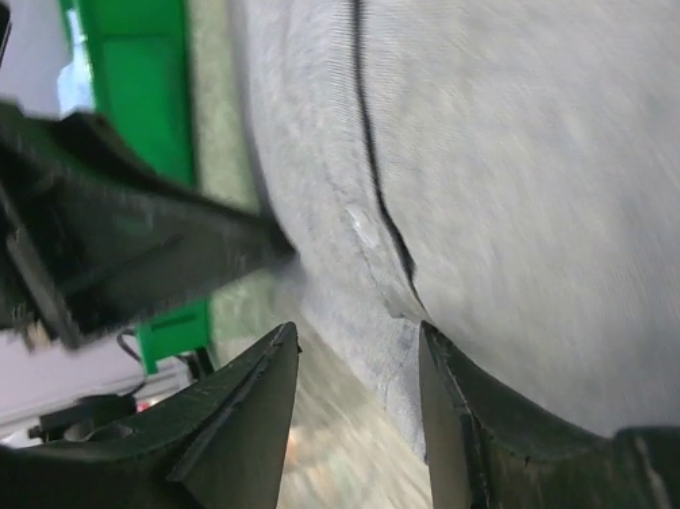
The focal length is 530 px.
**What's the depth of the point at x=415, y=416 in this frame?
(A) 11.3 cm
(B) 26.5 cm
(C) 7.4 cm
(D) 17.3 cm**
D

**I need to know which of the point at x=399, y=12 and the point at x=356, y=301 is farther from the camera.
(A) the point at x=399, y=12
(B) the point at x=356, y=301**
B

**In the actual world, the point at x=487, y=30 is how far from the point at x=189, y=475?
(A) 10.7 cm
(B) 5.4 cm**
A

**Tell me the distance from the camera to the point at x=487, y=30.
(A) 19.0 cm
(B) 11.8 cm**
B

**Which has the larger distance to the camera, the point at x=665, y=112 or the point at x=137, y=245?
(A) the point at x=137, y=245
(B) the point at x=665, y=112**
A

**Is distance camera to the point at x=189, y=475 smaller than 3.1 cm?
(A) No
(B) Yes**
A

